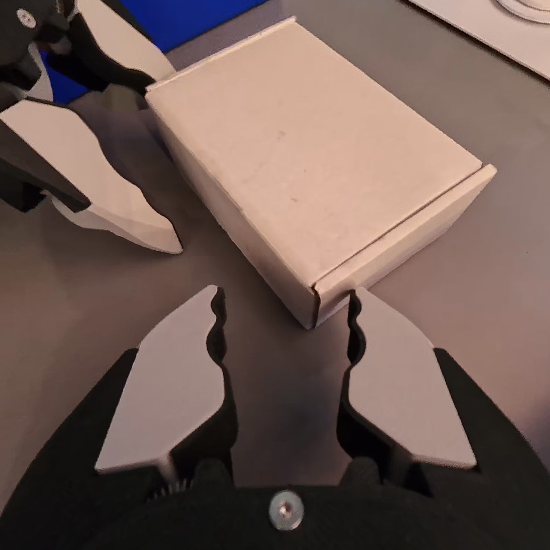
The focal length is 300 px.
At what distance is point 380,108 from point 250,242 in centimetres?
9.6

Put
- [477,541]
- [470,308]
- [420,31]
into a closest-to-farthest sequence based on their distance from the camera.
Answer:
[477,541], [470,308], [420,31]

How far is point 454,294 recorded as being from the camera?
0.548 ft

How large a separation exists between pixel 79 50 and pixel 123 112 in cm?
9.2

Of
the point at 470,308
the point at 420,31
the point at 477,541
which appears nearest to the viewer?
the point at 477,541

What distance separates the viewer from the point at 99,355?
169 mm

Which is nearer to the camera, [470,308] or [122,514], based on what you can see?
[122,514]

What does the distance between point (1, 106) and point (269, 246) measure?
0.376 feet

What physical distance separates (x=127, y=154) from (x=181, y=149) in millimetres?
89

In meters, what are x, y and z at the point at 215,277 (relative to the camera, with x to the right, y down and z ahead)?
(-0.035, 0.003, 0.185)

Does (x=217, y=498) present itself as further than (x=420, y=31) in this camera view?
No

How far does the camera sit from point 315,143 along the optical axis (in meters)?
0.15

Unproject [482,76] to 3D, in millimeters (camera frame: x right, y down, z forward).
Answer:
(166, -156, 243)

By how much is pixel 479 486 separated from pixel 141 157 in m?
0.26

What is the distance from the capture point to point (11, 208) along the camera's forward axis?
221 mm

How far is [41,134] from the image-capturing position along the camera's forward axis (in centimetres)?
13.5

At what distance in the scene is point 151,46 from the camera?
187 mm

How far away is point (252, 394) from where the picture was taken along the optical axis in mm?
153

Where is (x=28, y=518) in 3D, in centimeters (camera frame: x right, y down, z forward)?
(-4.4, 4.4, 5.1)

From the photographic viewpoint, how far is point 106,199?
0.497ft

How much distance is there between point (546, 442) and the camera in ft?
0.42

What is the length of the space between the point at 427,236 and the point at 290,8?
0.894ft
